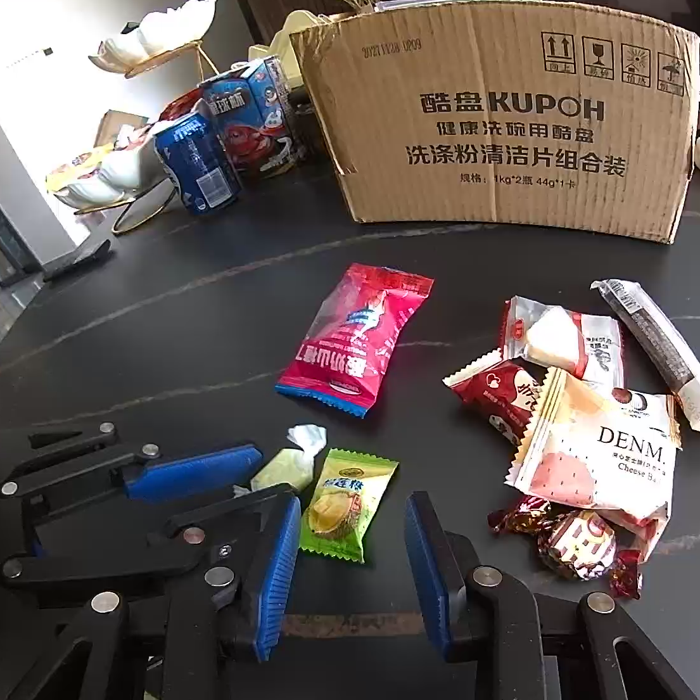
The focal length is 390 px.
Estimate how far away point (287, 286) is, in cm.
24.6
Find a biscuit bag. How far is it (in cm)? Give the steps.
Pixel: (354, 480)
Endpoints: (314, 493), (373, 514)
Size in pixels = √((373 - 314)² + (514 - 493)²) = 63 px
Real size ≈ 2.4 cm
Depth = focal length · real size / size in pixels = 390 · 2.4 / 63 = 14.9 cm
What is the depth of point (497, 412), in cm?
14.0
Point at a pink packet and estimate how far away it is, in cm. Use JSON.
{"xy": [340, 363], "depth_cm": 16.9}
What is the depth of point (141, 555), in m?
0.095
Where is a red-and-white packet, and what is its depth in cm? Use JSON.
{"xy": [576, 343], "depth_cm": 15.2}
